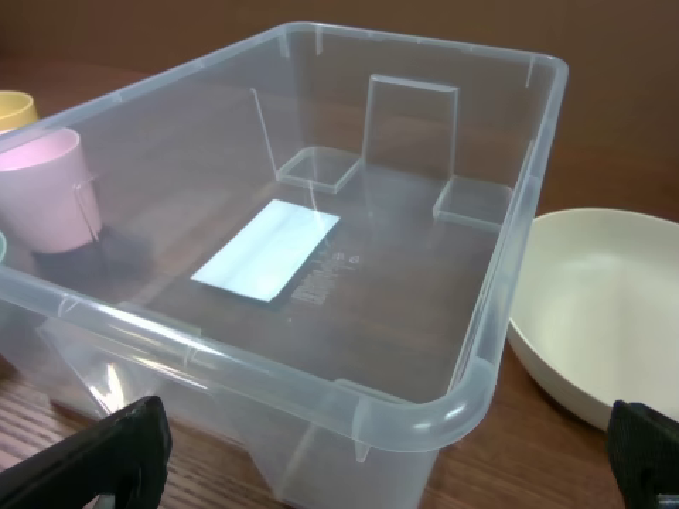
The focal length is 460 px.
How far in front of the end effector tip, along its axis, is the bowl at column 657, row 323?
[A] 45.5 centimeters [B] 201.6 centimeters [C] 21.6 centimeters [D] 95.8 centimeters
C
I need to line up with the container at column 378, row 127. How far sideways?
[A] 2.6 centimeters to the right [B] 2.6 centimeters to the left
B
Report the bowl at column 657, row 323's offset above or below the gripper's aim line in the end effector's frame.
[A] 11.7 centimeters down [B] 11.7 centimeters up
A
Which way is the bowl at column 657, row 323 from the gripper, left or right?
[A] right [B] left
A
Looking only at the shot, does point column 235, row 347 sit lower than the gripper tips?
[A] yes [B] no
B
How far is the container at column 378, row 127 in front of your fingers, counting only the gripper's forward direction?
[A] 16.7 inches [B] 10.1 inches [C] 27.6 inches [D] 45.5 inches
A
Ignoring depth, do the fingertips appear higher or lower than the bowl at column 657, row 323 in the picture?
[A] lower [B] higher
A
